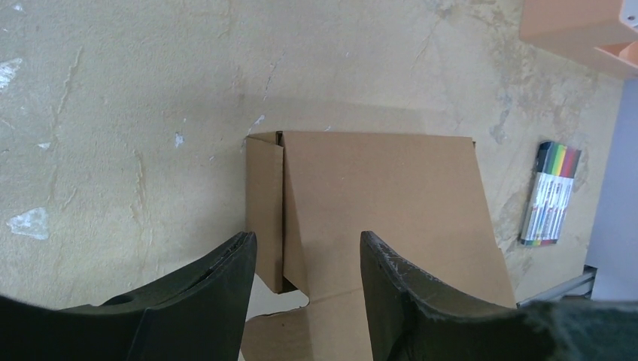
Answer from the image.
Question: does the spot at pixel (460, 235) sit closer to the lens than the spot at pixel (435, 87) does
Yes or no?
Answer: yes

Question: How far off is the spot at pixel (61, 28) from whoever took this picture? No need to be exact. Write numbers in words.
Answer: one hundred fifty-nine millimetres

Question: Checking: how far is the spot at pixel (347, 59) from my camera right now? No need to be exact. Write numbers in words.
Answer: two hundred forty-nine millimetres

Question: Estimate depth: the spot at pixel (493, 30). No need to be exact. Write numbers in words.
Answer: three hundred thirty-five millimetres

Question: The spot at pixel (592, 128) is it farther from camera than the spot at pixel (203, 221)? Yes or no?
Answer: yes

